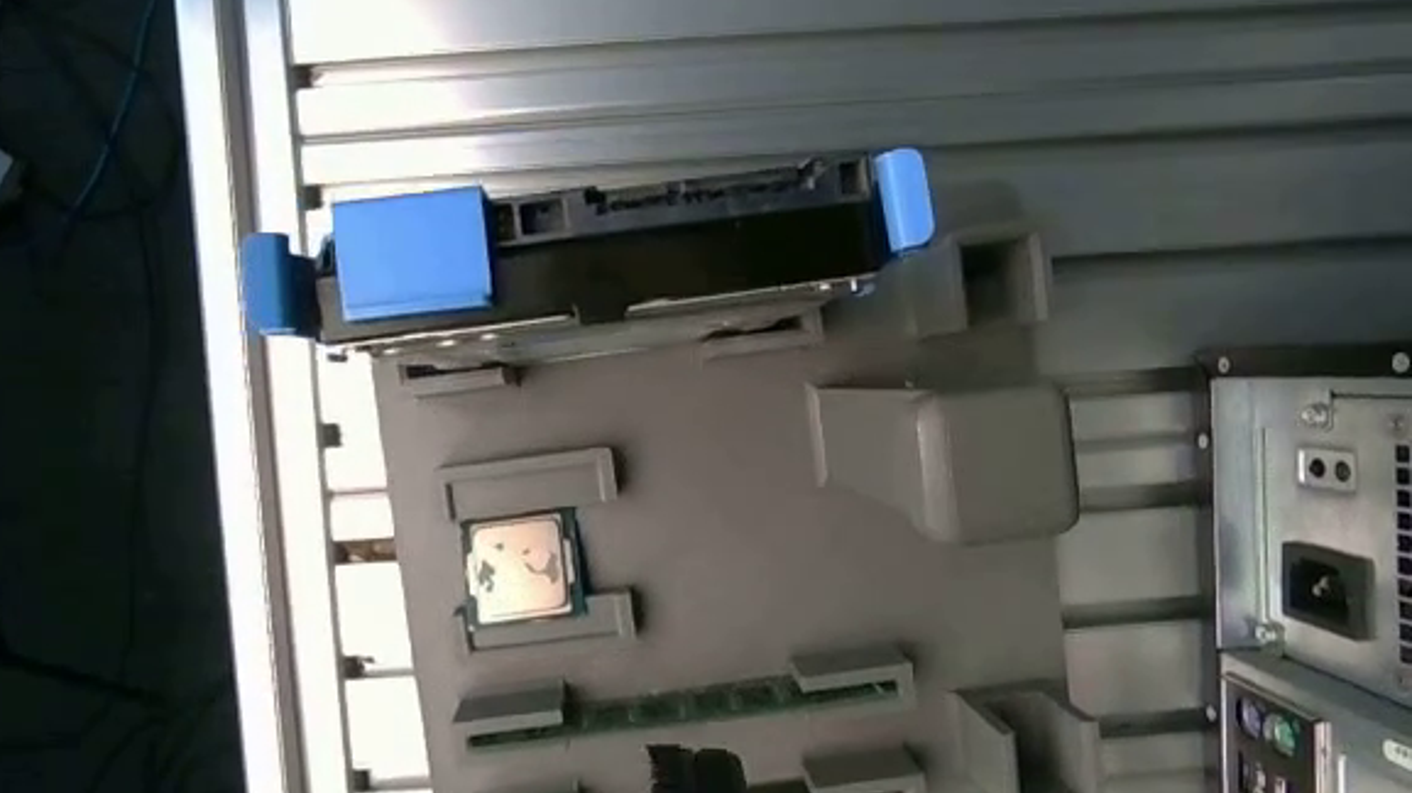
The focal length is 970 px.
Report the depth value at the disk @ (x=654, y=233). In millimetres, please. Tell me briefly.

In this image, the depth of the disk @ (x=654, y=233) is roughly 167 millimetres.

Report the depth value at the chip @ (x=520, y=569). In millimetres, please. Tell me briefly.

In this image, the depth of the chip @ (x=520, y=569) is roughly 309 millimetres.

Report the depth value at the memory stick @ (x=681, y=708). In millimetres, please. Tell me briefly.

In this image, the depth of the memory stick @ (x=681, y=708) is roughly 309 millimetres.

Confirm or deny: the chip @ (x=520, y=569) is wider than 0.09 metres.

no

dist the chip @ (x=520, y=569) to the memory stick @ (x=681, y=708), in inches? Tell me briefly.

The Euclidean distance from the chip @ (x=520, y=569) to the memory stick @ (x=681, y=708) measures 2.7 inches.

